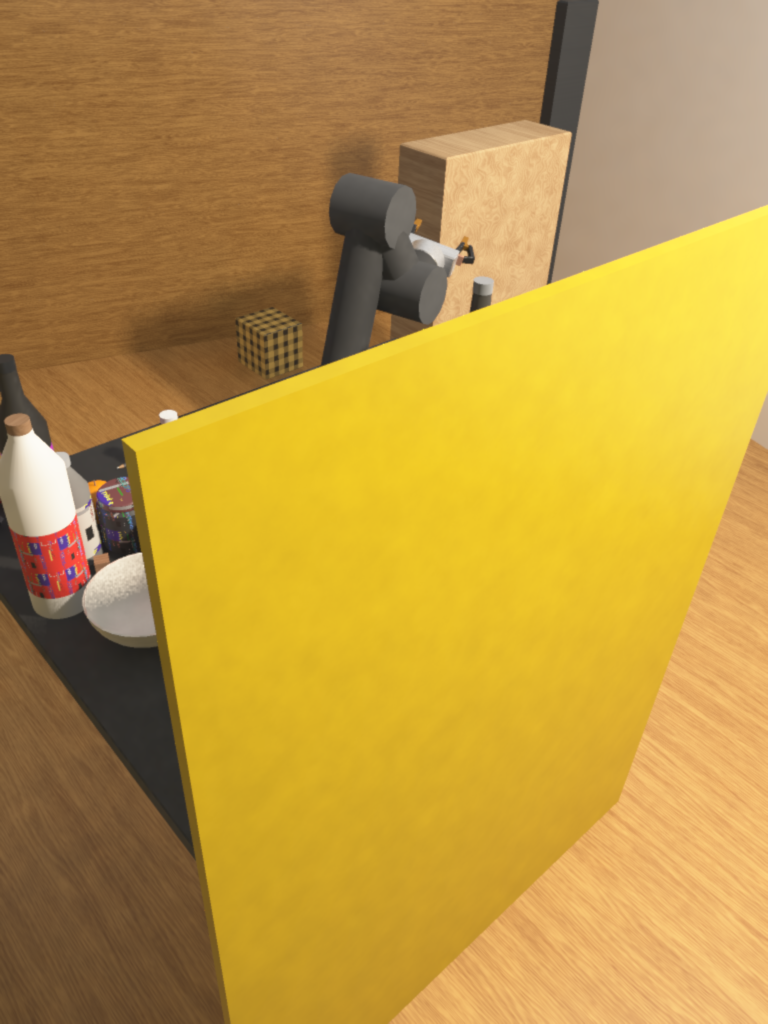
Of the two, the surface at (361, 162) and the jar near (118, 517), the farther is the surface at (361, 162).
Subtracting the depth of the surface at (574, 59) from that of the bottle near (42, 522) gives -112 centimetres.
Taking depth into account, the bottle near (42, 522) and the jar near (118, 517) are 18 centimetres apart.
